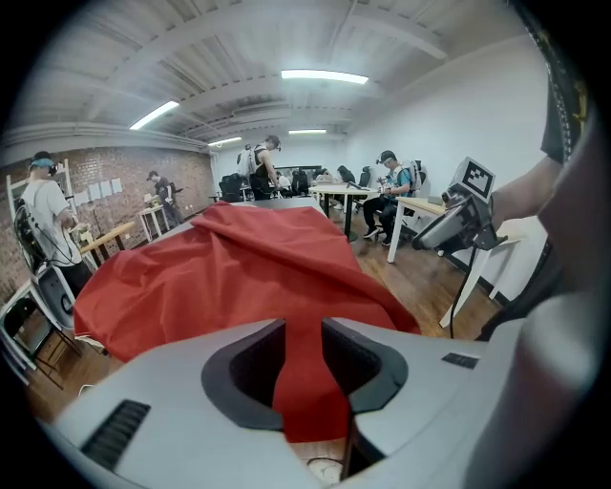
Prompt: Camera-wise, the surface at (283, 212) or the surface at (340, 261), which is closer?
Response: surface at (340, 261)

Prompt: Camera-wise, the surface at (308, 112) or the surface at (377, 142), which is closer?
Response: surface at (377, 142)

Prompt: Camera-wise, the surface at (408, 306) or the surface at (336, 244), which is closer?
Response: surface at (336, 244)

